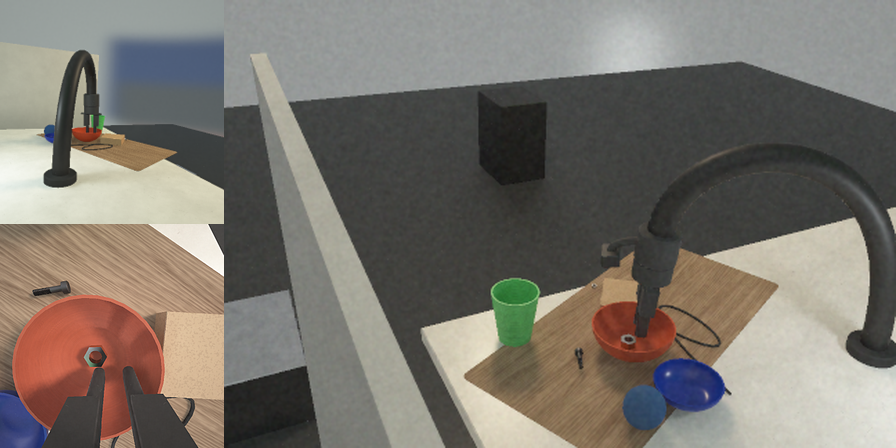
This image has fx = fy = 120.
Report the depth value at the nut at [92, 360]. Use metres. 0.157 m
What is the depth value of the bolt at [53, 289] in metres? 0.145 m
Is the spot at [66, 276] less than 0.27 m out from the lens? yes
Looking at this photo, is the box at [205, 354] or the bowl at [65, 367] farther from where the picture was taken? the bowl
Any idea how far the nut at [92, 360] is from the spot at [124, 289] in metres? 0.104 m
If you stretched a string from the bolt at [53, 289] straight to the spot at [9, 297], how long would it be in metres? 0.067 m
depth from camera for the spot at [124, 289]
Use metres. 0.158 m
